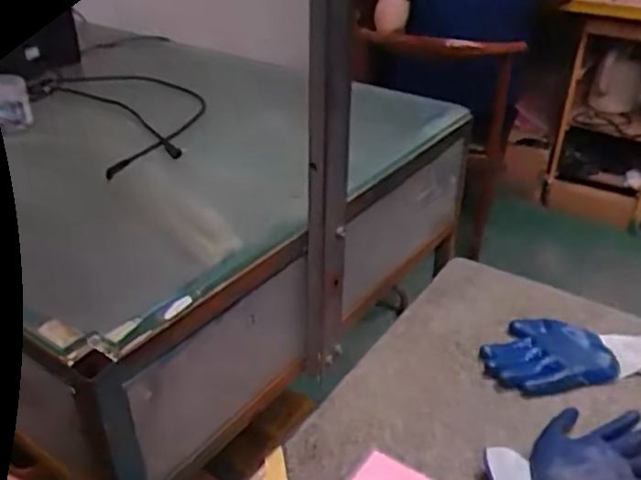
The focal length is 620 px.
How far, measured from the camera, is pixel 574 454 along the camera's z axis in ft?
2.02

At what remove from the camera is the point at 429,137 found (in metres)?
0.79

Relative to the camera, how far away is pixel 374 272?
0.80 metres

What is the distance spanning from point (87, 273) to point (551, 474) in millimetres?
545

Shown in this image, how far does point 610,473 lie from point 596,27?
4.546 ft

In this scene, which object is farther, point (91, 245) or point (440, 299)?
point (440, 299)

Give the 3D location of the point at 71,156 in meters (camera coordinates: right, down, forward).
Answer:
(-0.297, -0.100, 0.743)

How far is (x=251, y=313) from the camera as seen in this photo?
1.927 feet

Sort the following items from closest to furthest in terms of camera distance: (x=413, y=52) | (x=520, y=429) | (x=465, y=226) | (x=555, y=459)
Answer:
(x=555, y=459)
(x=520, y=429)
(x=413, y=52)
(x=465, y=226)

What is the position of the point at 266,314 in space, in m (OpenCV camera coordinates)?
(-0.053, 0.073, 0.608)

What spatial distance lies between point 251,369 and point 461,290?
0.39 metres

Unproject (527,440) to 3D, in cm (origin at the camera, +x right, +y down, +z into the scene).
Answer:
(22.7, 21.9, 68.0)

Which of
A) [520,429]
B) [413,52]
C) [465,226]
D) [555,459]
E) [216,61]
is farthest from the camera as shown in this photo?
[465,226]

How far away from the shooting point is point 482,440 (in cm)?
68.3

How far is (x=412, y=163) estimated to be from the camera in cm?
75.4

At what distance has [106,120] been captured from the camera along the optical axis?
82.8 centimetres

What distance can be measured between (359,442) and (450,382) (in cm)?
15.1

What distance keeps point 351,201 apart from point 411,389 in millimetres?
249

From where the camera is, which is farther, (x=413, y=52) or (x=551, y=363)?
(x=413, y=52)

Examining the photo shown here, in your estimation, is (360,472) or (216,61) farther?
(216,61)

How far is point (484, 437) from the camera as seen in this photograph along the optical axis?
68.5cm

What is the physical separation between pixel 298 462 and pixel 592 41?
1511 mm

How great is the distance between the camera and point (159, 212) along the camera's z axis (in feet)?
2.63
